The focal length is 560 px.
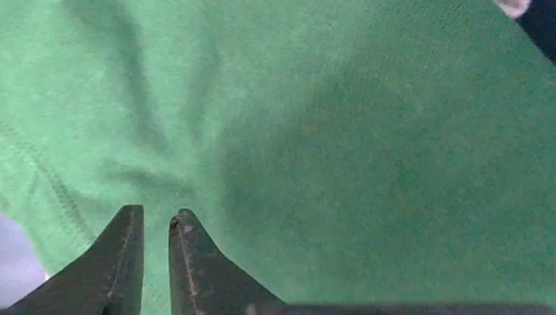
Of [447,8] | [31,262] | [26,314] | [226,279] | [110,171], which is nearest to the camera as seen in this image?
[26,314]

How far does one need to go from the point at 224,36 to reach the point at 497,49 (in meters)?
0.067

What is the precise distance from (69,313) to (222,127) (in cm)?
9.4

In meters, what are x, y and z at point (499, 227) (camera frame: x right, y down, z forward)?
(0.053, 0.017, 0.152)

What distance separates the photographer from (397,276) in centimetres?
16.0

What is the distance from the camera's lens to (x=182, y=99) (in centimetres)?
16.3

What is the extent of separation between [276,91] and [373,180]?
35 millimetres

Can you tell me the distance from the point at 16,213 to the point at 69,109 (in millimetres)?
55

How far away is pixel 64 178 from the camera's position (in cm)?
18.1

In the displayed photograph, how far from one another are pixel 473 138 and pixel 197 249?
7.8 cm

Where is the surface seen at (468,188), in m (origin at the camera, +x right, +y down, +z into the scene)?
(0.046, 0.008, 0.152)

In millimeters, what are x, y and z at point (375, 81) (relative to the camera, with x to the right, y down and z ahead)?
(24, -20, 151)

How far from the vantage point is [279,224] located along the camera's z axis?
6.54 inches

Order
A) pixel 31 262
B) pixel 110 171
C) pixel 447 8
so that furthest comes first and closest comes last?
pixel 31 262 → pixel 110 171 → pixel 447 8

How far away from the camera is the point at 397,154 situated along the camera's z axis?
0.504 feet

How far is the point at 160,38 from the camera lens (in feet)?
0.522

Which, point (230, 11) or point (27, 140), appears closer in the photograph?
point (230, 11)

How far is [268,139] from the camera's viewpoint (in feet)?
0.525

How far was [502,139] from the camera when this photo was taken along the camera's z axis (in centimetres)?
14.9

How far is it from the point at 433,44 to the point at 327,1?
2.8 cm

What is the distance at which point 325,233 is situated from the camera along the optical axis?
163mm

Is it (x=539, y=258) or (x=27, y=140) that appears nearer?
(x=539, y=258)

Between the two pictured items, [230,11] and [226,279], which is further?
[230,11]
